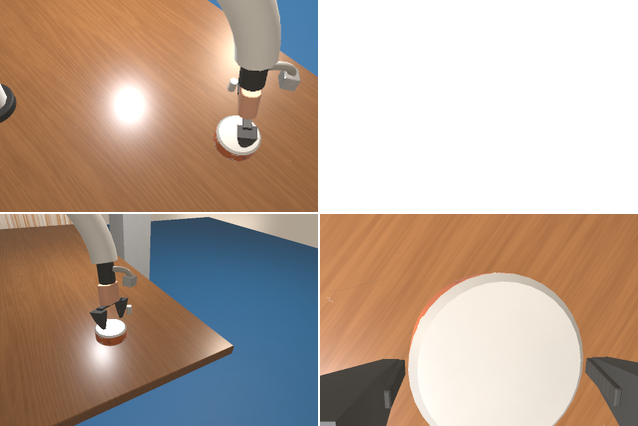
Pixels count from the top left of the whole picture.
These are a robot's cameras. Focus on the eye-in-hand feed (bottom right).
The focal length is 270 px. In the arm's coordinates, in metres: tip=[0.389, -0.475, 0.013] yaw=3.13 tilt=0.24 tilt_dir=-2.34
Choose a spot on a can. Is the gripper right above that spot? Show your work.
Can: pixel (494, 361)
Where the gripper would land: (489, 358)
Gap right in the picture ≈ 0.003 m
Gap up in the picture ≈ -0.001 m
Picture right, in the arm's axes = (cos(yaw), sin(yaw)) = (cos(3.13), sin(3.13)) = (-1.000, 0.012)
Picture up, in the arm's axes = (-sin(yaw), cos(yaw)) = (-0.012, -1.000)
Move = gap right × picture right + gap up × picture up = 0.003 × (-1.000, 0.012) + (-0.001) × (-0.012, -1.000) = (-0.003, 0.001) m
New position = tip + move = (0.389, -0.475) + (-0.003, 0.001) = (0.386, -0.474) m
Distance to move = √((-0.003)² + 0.001²) = 0.003 m
Lined up (within 0.02 m)? 0.003 < 0.02, so yes
